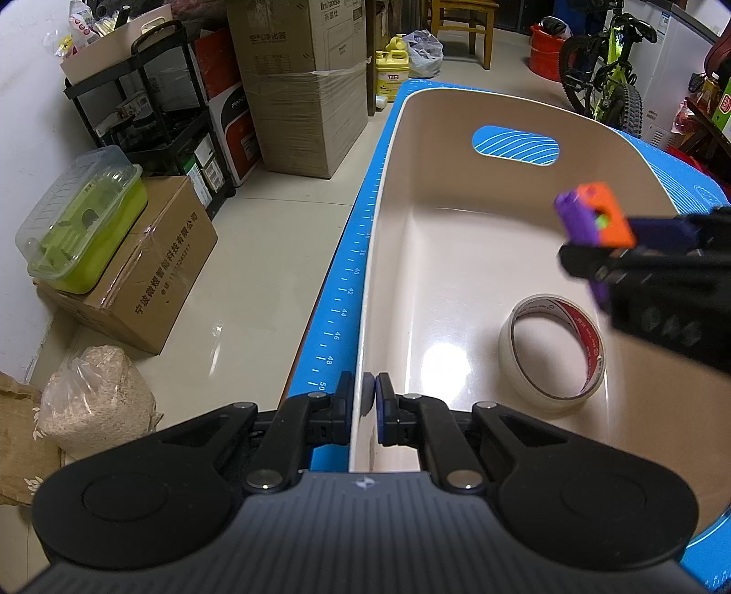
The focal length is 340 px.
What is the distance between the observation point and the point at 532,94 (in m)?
1.409

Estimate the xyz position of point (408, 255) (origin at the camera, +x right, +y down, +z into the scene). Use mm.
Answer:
(33, -34, 274)

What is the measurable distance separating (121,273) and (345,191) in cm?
66.4

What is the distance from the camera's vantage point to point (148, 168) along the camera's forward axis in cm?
71.9

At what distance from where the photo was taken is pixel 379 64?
44.70 inches

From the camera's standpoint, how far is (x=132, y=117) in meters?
0.664

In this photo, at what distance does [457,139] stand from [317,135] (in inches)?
29.22

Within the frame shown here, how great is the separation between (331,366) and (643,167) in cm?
28.9

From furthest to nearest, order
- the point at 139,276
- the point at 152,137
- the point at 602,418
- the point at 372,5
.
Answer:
the point at 372,5 → the point at 152,137 → the point at 139,276 → the point at 602,418

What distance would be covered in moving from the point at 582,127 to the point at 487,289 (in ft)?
0.550

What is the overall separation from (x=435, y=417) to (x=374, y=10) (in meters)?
1.264

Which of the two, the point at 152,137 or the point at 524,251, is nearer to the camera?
the point at 524,251

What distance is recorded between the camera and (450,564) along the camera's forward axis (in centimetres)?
3.6

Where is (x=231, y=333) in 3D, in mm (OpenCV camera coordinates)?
(-318, 84, 748)

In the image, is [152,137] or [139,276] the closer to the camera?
[139,276]

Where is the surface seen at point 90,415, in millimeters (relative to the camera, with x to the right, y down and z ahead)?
(-543, 231, 470)

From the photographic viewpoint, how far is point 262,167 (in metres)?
1.063

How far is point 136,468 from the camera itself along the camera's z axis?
5.0 cm

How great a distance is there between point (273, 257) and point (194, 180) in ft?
1.053

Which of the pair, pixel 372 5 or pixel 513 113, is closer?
pixel 513 113

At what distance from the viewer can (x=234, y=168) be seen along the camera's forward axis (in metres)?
0.959

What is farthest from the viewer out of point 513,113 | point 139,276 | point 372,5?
point 372,5

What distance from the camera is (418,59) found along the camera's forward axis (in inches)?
52.77
